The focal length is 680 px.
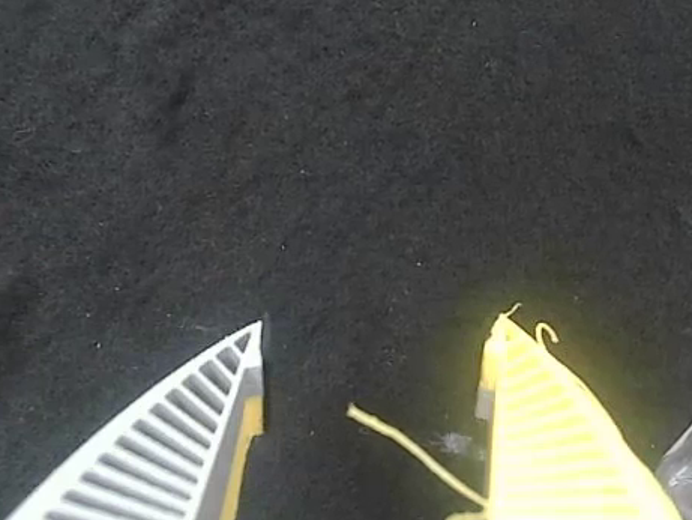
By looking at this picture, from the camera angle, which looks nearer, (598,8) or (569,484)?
(569,484)

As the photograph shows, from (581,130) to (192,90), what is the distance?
123 millimetres

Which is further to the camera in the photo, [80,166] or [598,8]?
[598,8]

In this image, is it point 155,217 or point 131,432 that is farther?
point 155,217

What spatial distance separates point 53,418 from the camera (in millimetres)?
171

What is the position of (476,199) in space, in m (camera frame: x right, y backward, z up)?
(0.040, -0.208, 0.019)

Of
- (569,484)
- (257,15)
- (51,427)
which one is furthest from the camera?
(257,15)

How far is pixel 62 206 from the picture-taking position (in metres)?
0.185

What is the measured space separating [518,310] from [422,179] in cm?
4.8

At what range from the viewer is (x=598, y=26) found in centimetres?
23.3

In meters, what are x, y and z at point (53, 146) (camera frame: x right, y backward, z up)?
(-0.081, -0.189, 0.031)

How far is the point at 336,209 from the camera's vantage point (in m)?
0.199

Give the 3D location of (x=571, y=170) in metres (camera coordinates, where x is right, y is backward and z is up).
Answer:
(0.071, -0.216, 0.028)

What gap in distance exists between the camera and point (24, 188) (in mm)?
184

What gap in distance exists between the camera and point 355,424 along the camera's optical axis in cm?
18.4

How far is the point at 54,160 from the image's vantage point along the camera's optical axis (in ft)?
0.616

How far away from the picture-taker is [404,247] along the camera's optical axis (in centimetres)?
19.9

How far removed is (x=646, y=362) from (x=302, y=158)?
0.387 ft

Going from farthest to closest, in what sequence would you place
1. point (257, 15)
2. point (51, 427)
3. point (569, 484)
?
point (257, 15) → point (51, 427) → point (569, 484)

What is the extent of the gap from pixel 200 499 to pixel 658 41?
0.223 m

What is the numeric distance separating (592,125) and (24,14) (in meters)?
0.177

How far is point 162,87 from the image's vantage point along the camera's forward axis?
19.9 cm

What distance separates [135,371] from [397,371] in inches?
2.74
